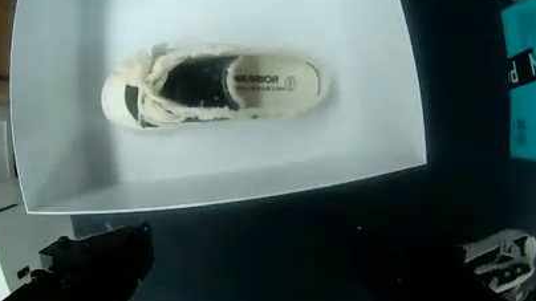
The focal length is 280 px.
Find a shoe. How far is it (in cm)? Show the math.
Location: (170, 86)
Opposite edges: (210, 45), (217, 119)
Apparent size = √((217 - 210)² + (119 - 45)²) = 74 px
Physical size ≈ 6.9 cm
Depth = focal length · physical size / apparent size = 280 · 6.9 / 74 = 26.1 cm
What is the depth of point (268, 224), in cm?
34.5
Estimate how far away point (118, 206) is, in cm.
22.4
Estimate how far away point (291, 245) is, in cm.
34.5
